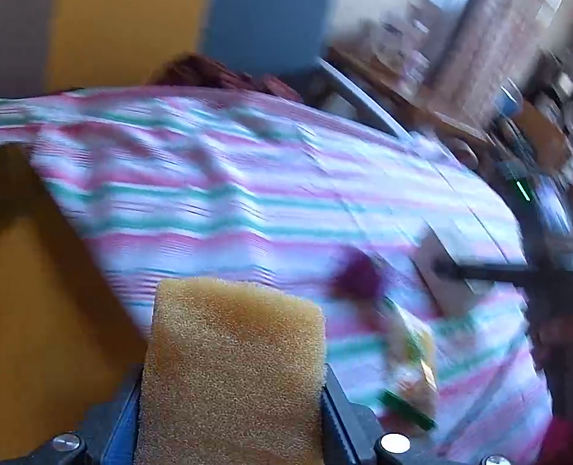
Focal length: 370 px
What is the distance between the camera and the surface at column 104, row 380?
I'd say 185 millimetres.
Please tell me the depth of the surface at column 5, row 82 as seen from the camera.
Approximately 668 millimetres.
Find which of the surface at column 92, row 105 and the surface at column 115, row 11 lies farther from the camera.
The surface at column 115, row 11.
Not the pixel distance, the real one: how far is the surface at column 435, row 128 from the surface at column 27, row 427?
Best guess: 1296 millimetres.
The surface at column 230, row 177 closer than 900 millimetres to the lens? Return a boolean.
true
